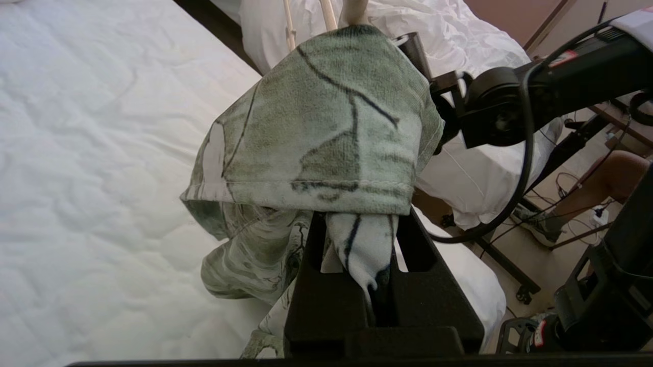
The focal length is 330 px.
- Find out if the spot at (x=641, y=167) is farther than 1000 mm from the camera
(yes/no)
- Yes
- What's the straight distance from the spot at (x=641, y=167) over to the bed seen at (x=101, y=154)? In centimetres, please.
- Looks like 184.8 cm.
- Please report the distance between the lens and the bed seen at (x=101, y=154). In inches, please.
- That's 20.1 in.
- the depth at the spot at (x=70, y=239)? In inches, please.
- Maybe 16.5 in.
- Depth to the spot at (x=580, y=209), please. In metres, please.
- I'd say 1.573 m.
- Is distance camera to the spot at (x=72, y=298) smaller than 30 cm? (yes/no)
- No
